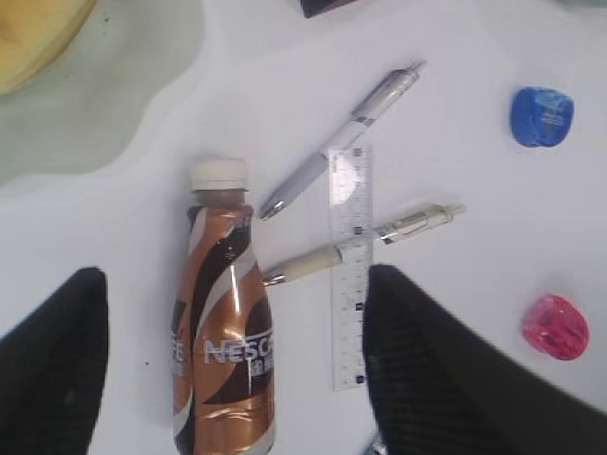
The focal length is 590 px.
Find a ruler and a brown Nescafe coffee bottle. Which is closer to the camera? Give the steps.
Ruler: at (350, 173), depth ~ 37.7 cm
Brown Nescafe coffee bottle: at (221, 316), depth ~ 31.0 cm
Comparison: 31.0 < 37.7
Closer to the camera: brown Nescafe coffee bottle
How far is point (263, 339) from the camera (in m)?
0.32
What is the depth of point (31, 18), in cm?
27.7
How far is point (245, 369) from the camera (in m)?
0.31
